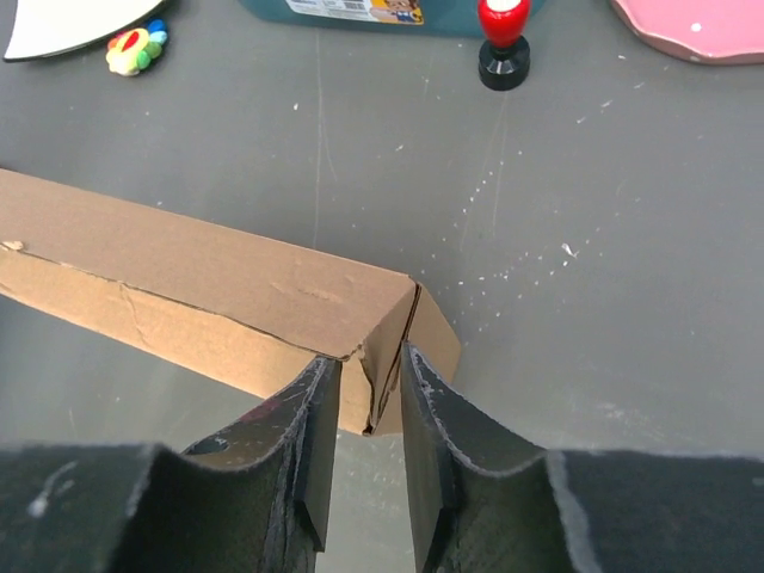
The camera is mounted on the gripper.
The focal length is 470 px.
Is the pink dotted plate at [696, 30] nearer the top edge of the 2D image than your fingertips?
Yes.
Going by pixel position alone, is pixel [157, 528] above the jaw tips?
No.
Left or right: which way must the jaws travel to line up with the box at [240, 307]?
Left, judging by the image.
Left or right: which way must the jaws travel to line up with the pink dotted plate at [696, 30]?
Right, judging by the image.
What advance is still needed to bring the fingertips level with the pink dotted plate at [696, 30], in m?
The pink dotted plate at [696, 30]: 0.289 m.
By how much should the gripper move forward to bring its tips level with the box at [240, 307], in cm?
1.7 cm or so.
